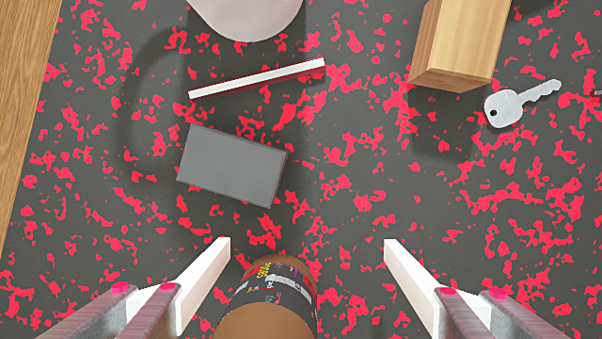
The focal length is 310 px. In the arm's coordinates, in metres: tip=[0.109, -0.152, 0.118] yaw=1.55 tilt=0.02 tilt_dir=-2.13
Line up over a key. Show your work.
Key: pixel (513, 103)
Going straight down, the gripper lands at: (308, 224)
Gap right in the picture: about 0.118 m
Gap up in the picture: about 0.076 m
Picture right, in the arm's axes = (cos(yaw), sin(yaw)) = (cos(1.55), sin(1.55)) = (0.021, 1.000)
Picture up, in the arm's axes = (-sin(yaw), cos(yaw)) = (-1.000, 0.021)
Move = gap right * picture right + gap up * picture up = 0.118 * (0.021, 1.000) + 0.076 * (-1.000, 0.021) = (-0.074, 0.120) m
New position = tip + move = (0.109, -0.152) + (-0.074, 0.120) = (0.035, -0.032) m
Length of the move = sqrt((-0.074)^2 + 0.120^2) = 0.141 m
Lined up before the move (within 0.02 m)? 0.141 >= 0.02, so no
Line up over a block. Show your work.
Block: pixel (231, 165)
Going straight down, the gripper lands at: (308, 224)
Gap right in the picture: about -0.044 m
Gap up in the picture: about 0.039 m
Picture right, in the arm's axes = (cos(yaw), sin(yaw)) = (cos(1.55), sin(1.55)) = (0.021, 1.000)
Picture up, in the arm's axes = (-sin(yaw), cos(yaw)) = (-1.000, 0.021)
Move = gap right * picture right + gap up * picture up = -0.044 * (0.021, 1.000) + 0.039 * (-1.000, 0.021) = (-0.040, -0.043) m
New position = tip + move = (0.109, -0.152) + (-0.040, -0.043) = (0.069, -0.195) m
Length of the move = sqrt((-0.040)^2 + (-0.043)^2) = 0.059 m
Lined up before the move (within 0.02 m)? 0.059 >= 0.02, so no
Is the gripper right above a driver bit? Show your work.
Driver bit: pixel (258, 79)
Going straight down, the gripper lands at: (308, 224)
Gap right in the picture: about -0.031 m
Gap up in the picture: about 0.089 m
Picture right, in the arm's axes = (cos(yaw), sin(yaw)) = (cos(1.55), sin(1.55)) = (0.021, 1.000)
Picture up, in the arm's axes = (-sin(yaw), cos(yaw)) = (-1.000, 0.021)
Move = gap right * picture right + gap up * picture up = -0.031 * (0.021, 1.000) + 0.089 * (-1.000, 0.021) = (-0.090, -0.029) m
New position = tip + move = (0.109, -0.152) + (-0.090, -0.029) = (0.019, -0.181) m
Length of the move = sqrt((-0.090)^2 + (-0.029)^2) = 0.095 m
Lined up (within 0.02 m)? 0.095 >= 0.02, so no
